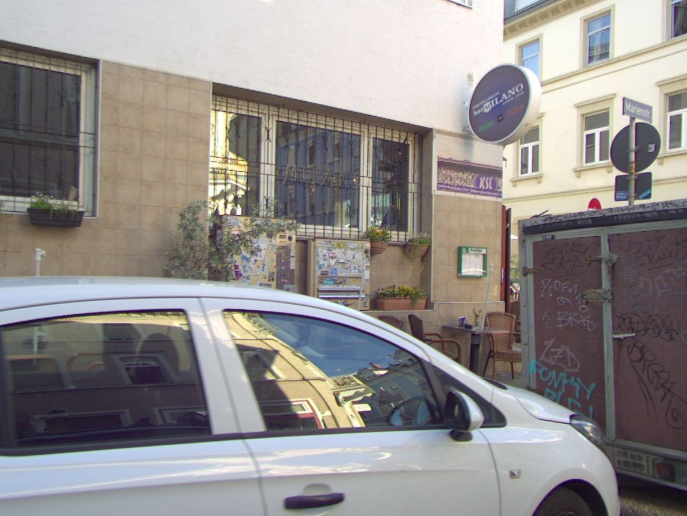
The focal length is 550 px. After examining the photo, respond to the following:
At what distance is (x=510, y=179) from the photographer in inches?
982

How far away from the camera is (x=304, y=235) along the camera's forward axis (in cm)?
673

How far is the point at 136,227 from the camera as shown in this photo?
208 inches

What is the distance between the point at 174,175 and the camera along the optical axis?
5530 mm

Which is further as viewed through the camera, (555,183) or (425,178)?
(555,183)

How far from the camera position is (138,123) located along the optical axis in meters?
5.37

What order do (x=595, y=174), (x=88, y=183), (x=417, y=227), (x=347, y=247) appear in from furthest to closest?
(x=595, y=174), (x=417, y=227), (x=347, y=247), (x=88, y=183)

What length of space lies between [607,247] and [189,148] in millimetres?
3930

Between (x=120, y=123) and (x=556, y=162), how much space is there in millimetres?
21181

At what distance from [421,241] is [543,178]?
17.9 meters

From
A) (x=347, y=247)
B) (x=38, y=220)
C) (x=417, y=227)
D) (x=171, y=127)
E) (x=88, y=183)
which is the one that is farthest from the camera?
(x=417, y=227)

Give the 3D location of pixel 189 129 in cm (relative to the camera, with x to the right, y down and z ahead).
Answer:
(-163, -131, 565)

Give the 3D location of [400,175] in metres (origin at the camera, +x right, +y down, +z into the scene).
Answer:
(0.80, -1.13, 8.03)

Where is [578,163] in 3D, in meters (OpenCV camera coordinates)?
(8.94, -3.48, 22.46)

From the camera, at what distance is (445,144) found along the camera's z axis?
7.95 m

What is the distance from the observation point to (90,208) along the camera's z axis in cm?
511

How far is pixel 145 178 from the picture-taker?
5340 millimetres

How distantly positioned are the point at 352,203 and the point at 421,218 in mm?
1094

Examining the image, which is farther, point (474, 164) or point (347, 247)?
point (474, 164)

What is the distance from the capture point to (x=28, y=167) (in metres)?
10.4

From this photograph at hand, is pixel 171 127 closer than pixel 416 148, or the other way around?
pixel 171 127

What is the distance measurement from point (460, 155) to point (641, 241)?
14.7 feet

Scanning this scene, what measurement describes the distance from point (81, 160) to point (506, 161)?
2250 centimetres
